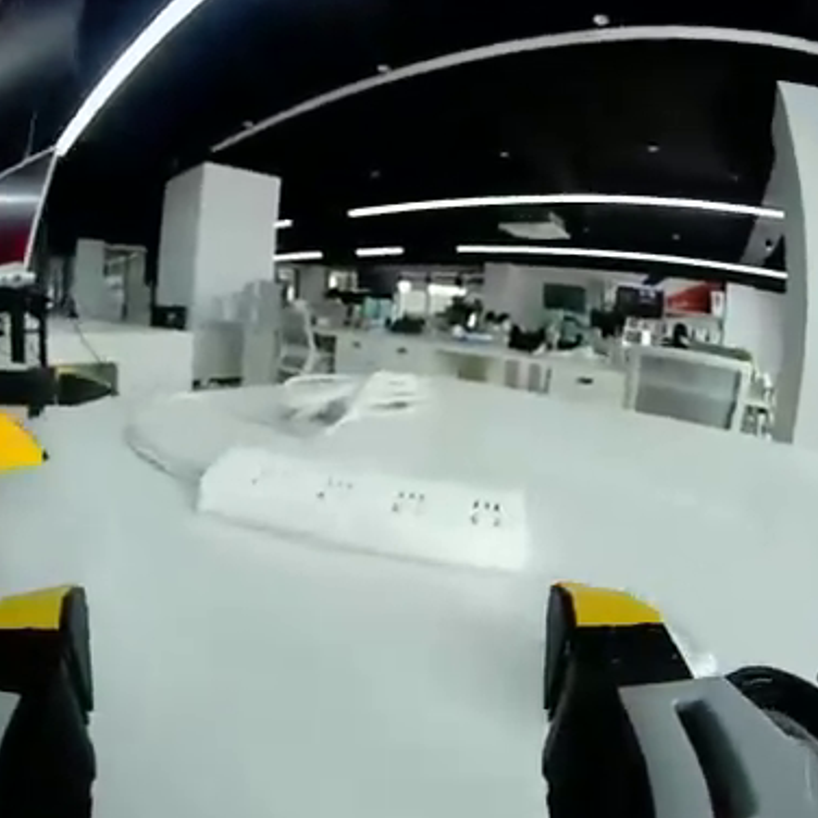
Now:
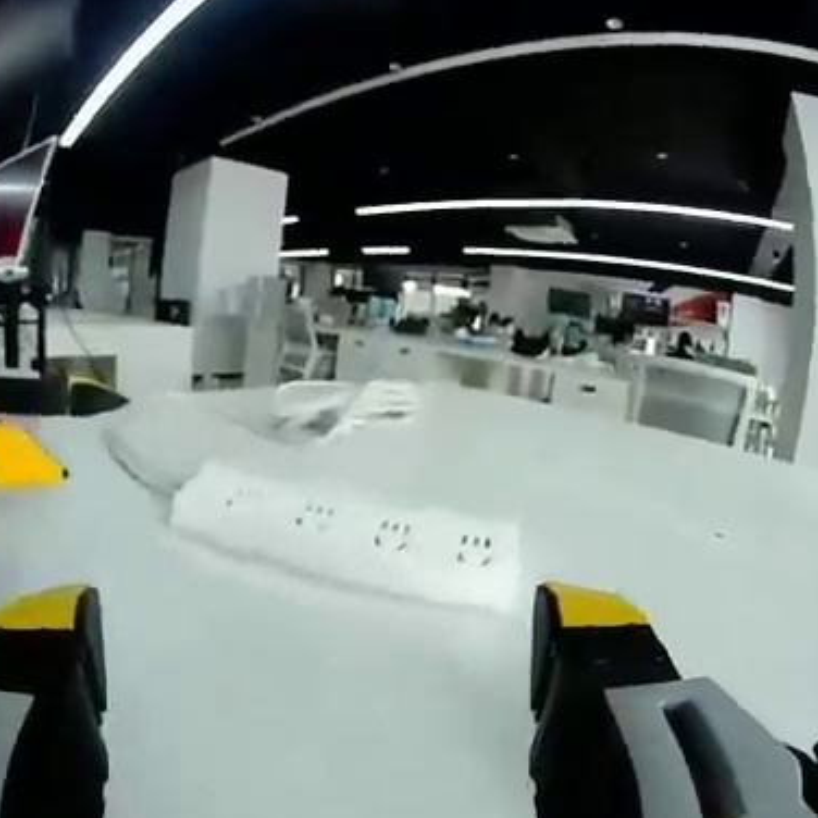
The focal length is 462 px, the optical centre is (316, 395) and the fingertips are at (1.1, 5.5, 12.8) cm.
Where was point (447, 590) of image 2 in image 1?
[459, 552]
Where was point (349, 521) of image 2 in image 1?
[367, 493]
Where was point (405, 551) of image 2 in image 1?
[420, 517]
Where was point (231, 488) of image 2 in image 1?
[257, 467]
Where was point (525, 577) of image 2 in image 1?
[535, 544]
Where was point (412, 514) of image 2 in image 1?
[426, 485]
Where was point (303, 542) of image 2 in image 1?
[323, 516]
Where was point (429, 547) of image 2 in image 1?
[443, 512]
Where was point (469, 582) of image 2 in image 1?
[481, 543]
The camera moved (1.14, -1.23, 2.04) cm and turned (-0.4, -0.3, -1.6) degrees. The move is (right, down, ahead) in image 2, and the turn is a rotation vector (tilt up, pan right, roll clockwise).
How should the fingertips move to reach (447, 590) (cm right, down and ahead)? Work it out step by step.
Match in image 1: (459, 552)
Lens distortion: too large to triangulate
Depth ≈ 21.3 cm
Right of the camera ≈ 6.6 cm
Down from the camera ≈ 9.9 cm
From the fingertips = (right, down, depth) - fingertips = (6.6, 9.9, 21.3) - (1.1, 5.5, 12.8) = (5.5, 4.4, 8.5) cm
Would the fingertips close on that exact spot? no
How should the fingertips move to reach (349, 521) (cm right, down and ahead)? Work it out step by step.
Match in image 1: (367, 493)
Lens distortion: small
With the camera's turn undone = (367, 493) rotated by (0.4, 0.3, 1.6) degrees = (367, 491)
Parallax in y = 491 - 521 = -30 px
Pixels from centre = 491 - 395 = 96 px
Depth = (focal length * move down - pixels from centre * move ahead) / parallax = (462 * (-1.23) - 96 * 2.04) / (-30) = (-568.26 - 195.84) / (-30) = -764.1 / (-30) = 25.5 cm
Right of the camera = (x - centre x) * depth / focal length = (349 - 316) * 25.5 / 462 = 1.8 cm
Down from the camera = (y - centre y) * depth / focal length = (521 - 395) * 25.5 / 462 = 7.0 cm
From the fingertips = (right, down, depth) - fingertips = (1.8, 7.0, 25.5) - (1.1, 5.5, 12.8) = (0.7, 1.5, 12.7) cm
Would the fingertips close on that exact spot? no
